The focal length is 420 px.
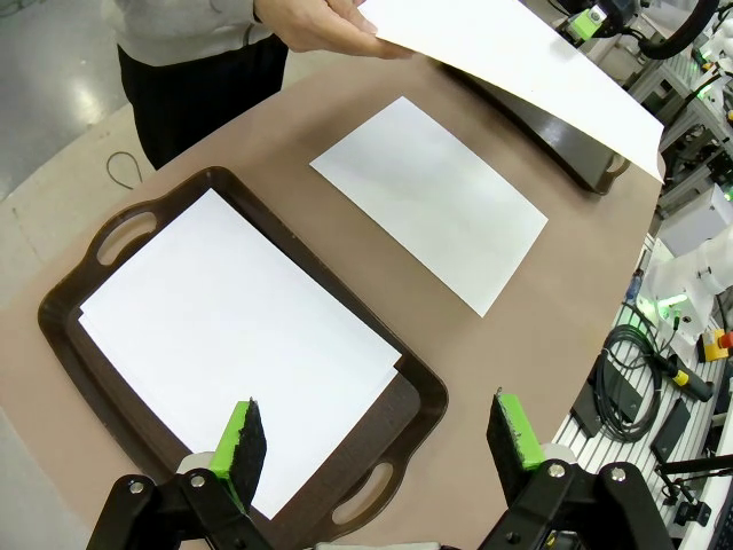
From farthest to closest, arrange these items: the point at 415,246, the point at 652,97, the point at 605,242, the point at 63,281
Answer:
1. the point at 652,97
2. the point at 605,242
3. the point at 415,246
4. the point at 63,281

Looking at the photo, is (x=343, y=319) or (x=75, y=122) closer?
(x=343, y=319)

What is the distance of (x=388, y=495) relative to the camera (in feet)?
1.209

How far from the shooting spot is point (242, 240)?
45.8 cm

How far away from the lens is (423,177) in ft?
1.827

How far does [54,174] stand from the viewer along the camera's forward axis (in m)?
1.314

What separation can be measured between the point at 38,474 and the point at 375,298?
1.220 m

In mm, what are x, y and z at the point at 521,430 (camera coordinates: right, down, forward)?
(47, 45, 111)

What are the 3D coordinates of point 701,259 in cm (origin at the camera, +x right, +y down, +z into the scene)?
(69.9, -3.7, 65.1)

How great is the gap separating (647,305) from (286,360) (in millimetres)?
784

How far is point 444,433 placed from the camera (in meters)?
0.438

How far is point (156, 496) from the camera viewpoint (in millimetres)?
87

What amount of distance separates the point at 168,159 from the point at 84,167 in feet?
3.181

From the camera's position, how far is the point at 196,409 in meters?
0.382

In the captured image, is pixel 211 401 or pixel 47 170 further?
pixel 47 170

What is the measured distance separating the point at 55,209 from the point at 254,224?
4.438 ft

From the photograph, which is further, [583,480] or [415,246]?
[415,246]

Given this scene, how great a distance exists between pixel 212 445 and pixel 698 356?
3.470 ft

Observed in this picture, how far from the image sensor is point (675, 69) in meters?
1.471

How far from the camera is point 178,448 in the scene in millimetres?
364

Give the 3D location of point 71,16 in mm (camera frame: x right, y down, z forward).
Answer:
(-1766, -1576, 1666)

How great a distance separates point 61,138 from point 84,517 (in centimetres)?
171.4

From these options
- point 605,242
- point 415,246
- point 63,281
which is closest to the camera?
point 63,281
